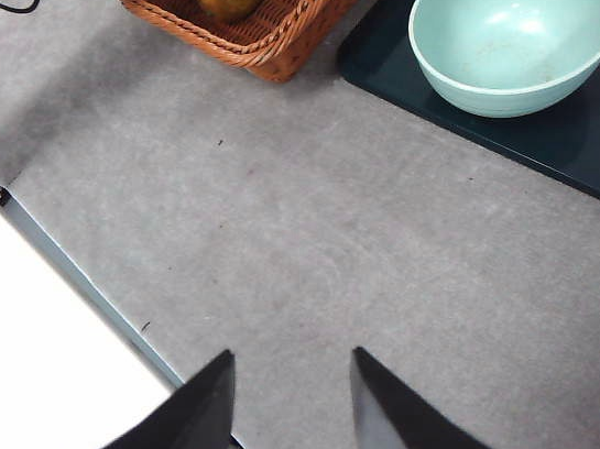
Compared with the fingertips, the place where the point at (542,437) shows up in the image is lower.
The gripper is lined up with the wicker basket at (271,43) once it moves 1.4 centimetres to the left and 7.8 centimetres up.
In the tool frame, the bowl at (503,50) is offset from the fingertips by 14.8 centimetres to the right, 7.4 centimetres up and 26.9 centimetres forward.
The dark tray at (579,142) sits 27.7 centimetres from the gripper's fingertips.
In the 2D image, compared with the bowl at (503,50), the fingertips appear lower.
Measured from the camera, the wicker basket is 34.4 centimetres away.
